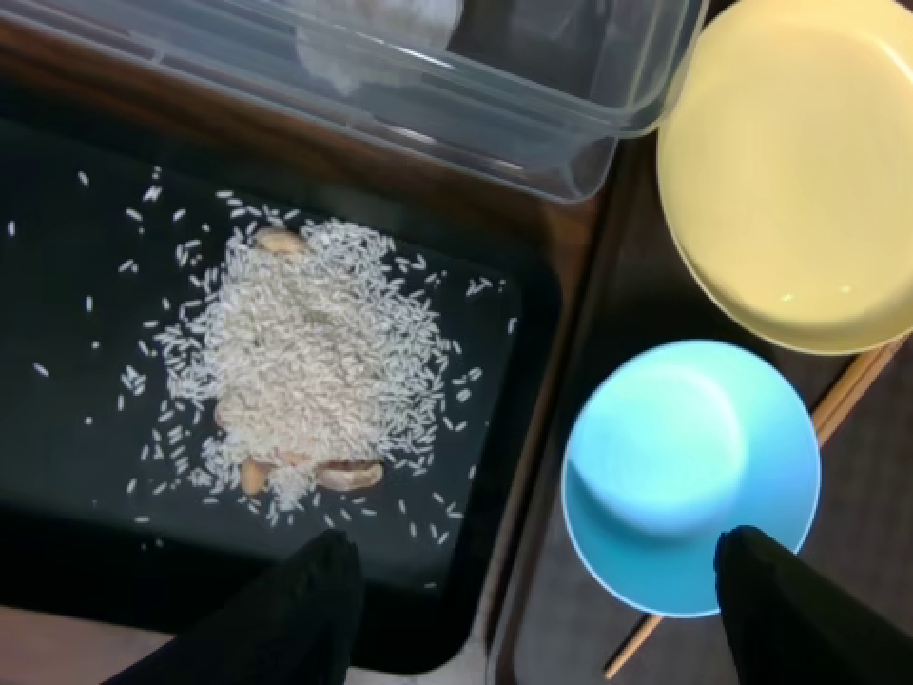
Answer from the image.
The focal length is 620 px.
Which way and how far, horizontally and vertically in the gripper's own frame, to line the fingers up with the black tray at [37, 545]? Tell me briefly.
It's 8.3 inches left and 4.7 inches down.
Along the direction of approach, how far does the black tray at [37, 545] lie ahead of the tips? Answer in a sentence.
Along where the gripper points, the separation between its tips and the black tray at [37, 545] is 4.9 inches.
